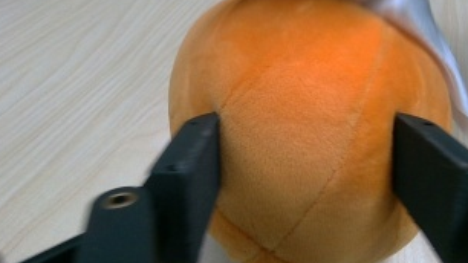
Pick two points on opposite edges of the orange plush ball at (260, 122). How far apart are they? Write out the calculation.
True size: about 7.7 cm
Edges: (170, 94), (390, 164)
Apparent size = sqrt((390 - 170)^2 + (164 - 94)^2) = 231 px
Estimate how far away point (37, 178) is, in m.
0.188
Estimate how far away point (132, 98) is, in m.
0.238
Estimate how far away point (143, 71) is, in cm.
26.1
